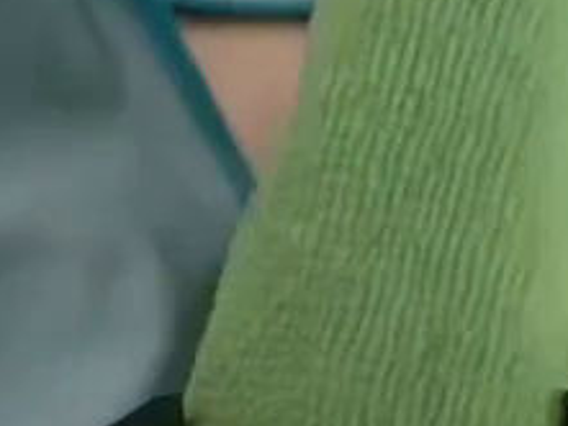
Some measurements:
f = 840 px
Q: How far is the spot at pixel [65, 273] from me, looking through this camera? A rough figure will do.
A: 0.14 meters
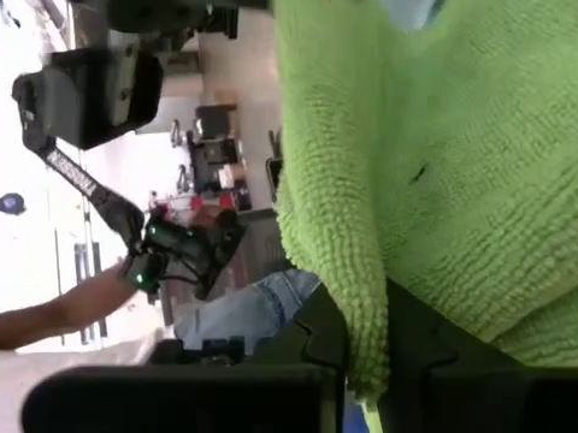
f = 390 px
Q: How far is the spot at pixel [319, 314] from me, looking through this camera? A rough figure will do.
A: 0.08 meters
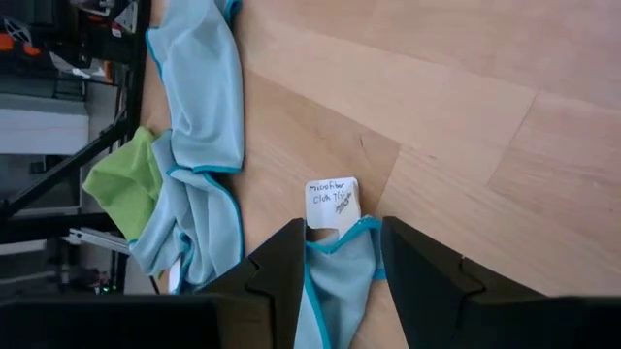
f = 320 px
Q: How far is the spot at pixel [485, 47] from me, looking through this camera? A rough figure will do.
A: 0.15 meters
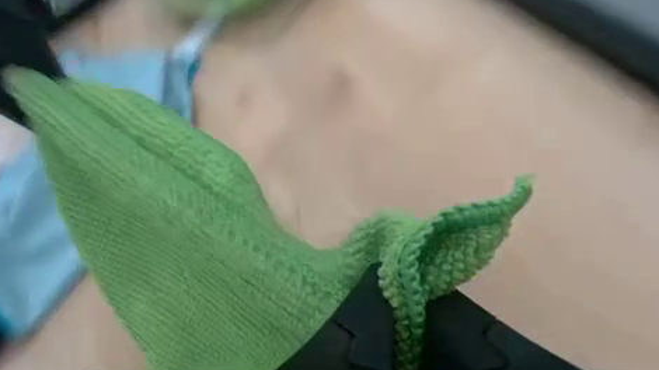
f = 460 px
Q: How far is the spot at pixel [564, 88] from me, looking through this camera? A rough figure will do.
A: 0.26 meters
